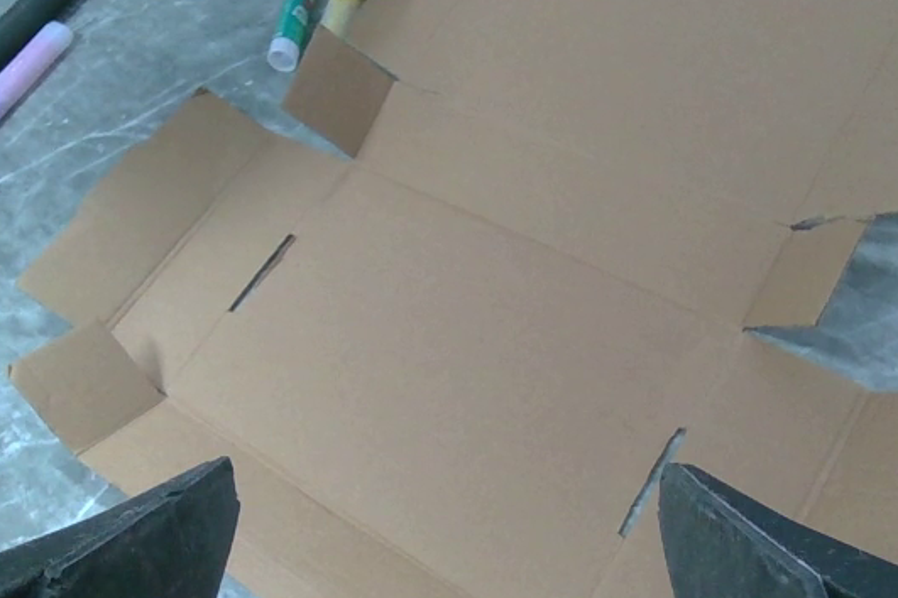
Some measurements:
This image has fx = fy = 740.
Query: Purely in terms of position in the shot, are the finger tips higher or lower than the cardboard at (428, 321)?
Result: Lower
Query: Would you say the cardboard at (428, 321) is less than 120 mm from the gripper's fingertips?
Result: No
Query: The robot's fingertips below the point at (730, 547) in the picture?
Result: No
